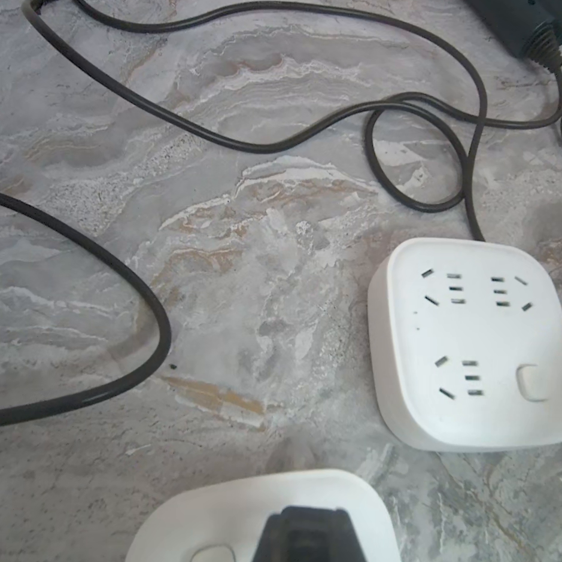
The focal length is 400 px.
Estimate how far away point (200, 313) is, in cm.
19.5
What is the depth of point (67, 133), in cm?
21.7
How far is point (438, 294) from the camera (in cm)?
19.3
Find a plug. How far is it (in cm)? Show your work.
Location: (471, 347)
Edges: (465, 240), (484, 450)
Apparent size = sqrt((484 - 465)^2 + (450 - 240)^2) = 211 px
Physical size ≈ 9.7 cm
Depth = focal length * physical size / apparent size = 400 * 9.7 / 211 = 18.4 cm
